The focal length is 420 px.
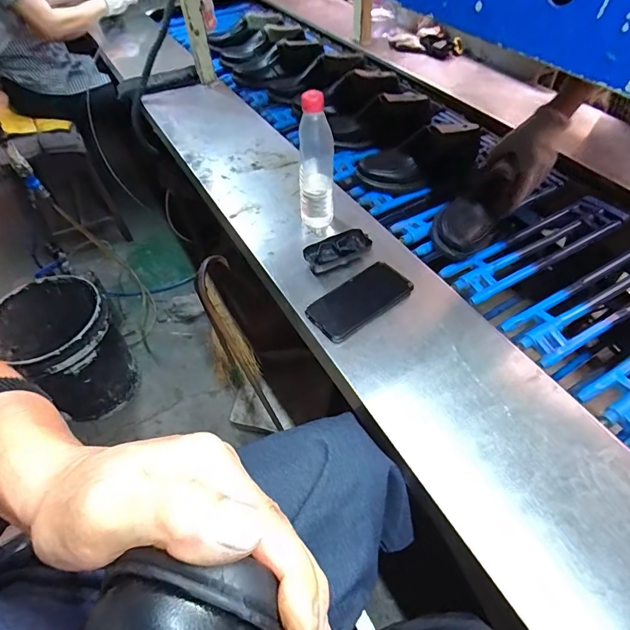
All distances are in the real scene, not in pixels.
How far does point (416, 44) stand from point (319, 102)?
0.97m

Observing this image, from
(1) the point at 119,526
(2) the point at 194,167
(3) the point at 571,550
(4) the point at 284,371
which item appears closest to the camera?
(1) the point at 119,526

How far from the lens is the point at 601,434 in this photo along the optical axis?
1.649 feet

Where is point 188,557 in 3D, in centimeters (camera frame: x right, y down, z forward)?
(-4.3, 8.2, 14.1)

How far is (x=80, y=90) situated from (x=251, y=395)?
4.289 feet

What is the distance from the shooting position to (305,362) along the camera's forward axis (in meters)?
1.44

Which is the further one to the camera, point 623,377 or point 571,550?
point 623,377

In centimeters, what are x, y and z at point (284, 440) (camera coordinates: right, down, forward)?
(-3.4, 14.1, 47.0)

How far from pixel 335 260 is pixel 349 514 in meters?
0.39

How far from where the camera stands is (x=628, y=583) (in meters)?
0.41

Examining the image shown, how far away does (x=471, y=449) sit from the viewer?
1.632ft

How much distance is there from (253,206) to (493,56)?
0.97 metres

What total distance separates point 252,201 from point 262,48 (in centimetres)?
76.7

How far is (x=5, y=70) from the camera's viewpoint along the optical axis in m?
1.46

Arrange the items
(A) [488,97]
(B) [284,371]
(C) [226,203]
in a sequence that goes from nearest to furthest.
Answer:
(C) [226,203] < (A) [488,97] < (B) [284,371]

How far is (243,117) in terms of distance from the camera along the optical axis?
1.06m

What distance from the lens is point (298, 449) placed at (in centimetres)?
45.6

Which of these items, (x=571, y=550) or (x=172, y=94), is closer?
(x=571, y=550)

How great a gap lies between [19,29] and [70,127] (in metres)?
0.31

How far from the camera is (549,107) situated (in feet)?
2.52

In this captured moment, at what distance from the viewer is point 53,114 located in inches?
63.86

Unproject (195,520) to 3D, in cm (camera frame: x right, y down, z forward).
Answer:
(-4.2, 7.2, 14.6)

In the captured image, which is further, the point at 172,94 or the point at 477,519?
the point at 172,94
